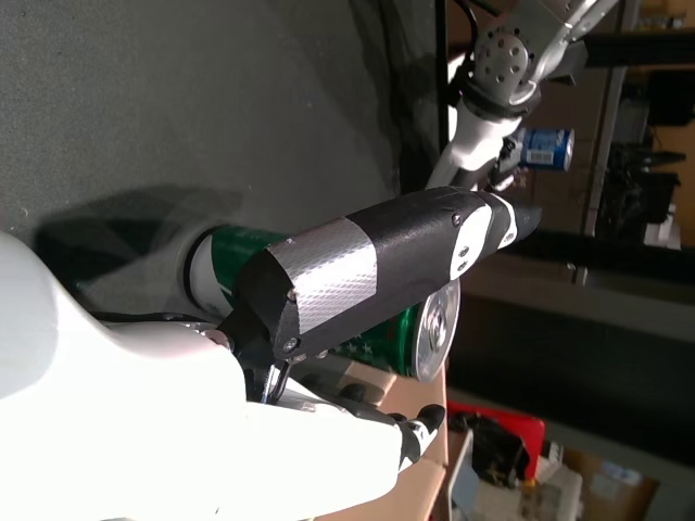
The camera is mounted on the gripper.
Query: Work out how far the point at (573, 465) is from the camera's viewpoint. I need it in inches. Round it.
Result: 144 inches or so.
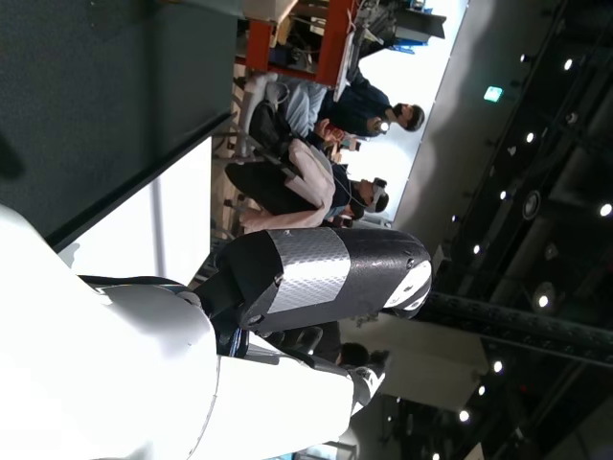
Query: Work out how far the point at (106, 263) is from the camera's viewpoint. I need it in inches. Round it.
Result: 12 inches or so.
